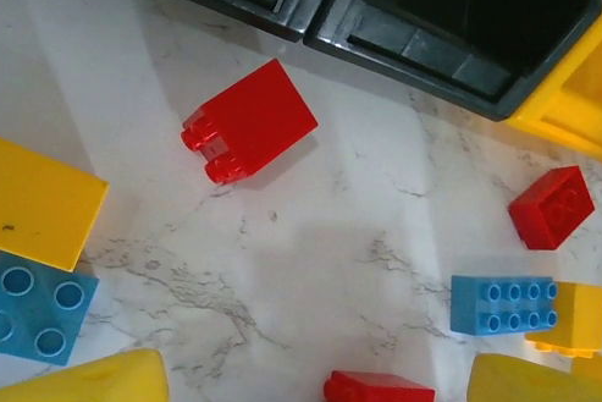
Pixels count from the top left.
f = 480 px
Input: What is the depth value of the tipped-over yellow brick located at (x=579, y=303) in cm? Round it. Format: JSON
Output: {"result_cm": 27}
Input: How broad is the studded blue brick located at (x=490, y=306) in cm? Round it. Format: JSON
Output: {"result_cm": 3}
Input: Could you work out the distance between the studded blue brick located at (x=490, y=306) and the tipped-over yellow brick located at (x=579, y=303) in cm? Round it. Format: JSON
Output: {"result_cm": 6}
